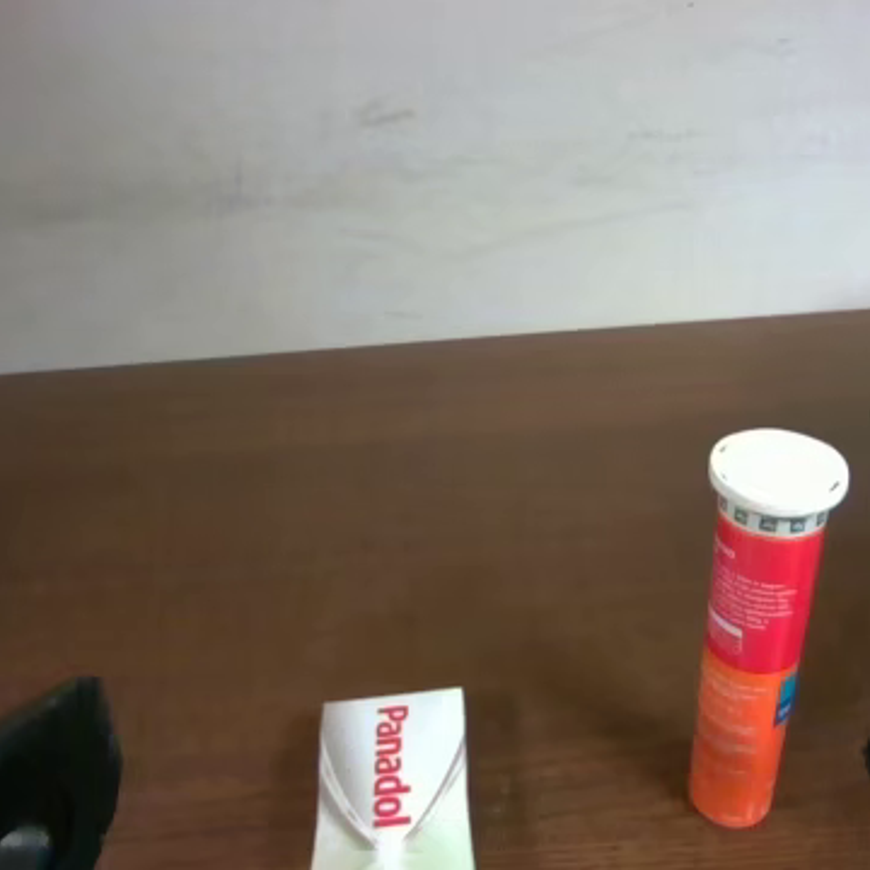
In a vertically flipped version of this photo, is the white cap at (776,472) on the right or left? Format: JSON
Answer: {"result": "right"}
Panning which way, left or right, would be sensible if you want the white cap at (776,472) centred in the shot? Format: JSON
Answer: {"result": "right"}
